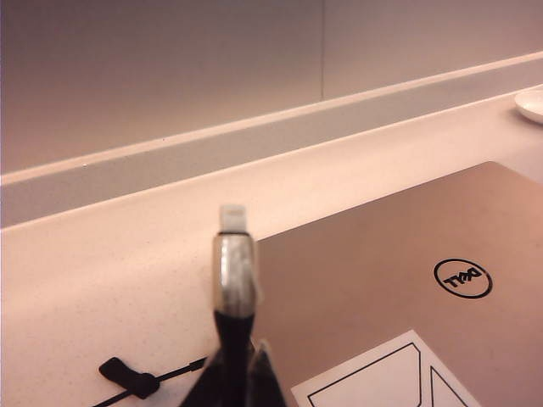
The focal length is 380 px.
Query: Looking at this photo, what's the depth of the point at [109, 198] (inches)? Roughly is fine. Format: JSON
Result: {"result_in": 17}
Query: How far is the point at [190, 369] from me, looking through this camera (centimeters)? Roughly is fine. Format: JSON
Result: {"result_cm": 26}
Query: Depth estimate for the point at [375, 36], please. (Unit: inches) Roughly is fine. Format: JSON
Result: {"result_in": 19}
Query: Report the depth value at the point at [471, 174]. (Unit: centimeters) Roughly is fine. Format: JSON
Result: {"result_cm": 41}
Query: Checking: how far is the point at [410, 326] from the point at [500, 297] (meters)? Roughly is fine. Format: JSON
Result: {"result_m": 0.07}
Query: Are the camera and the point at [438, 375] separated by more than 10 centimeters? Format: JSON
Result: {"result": true}
